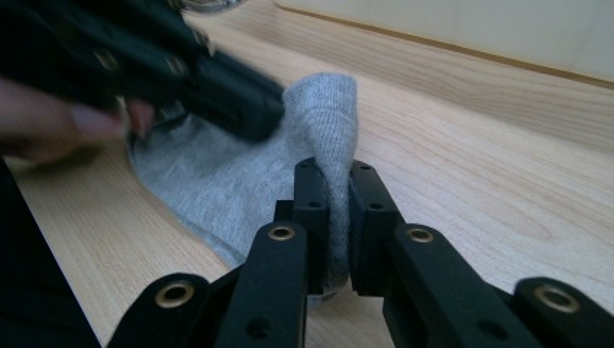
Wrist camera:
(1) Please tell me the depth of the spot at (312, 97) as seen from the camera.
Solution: 11.0 cm
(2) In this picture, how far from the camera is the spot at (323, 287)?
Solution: 8.3 cm
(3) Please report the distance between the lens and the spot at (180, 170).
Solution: 16.3 cm
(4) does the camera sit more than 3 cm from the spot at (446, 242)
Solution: Yes
